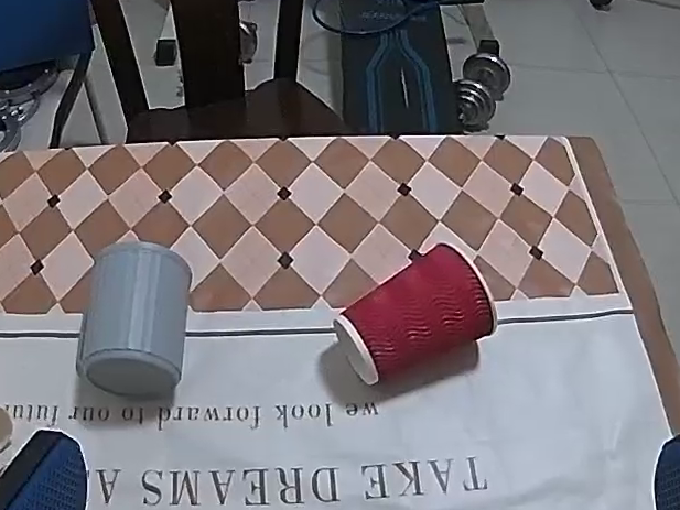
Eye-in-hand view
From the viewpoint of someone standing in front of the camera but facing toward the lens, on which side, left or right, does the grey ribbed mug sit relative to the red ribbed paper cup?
Right.
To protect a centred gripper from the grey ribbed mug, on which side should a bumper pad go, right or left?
Left.
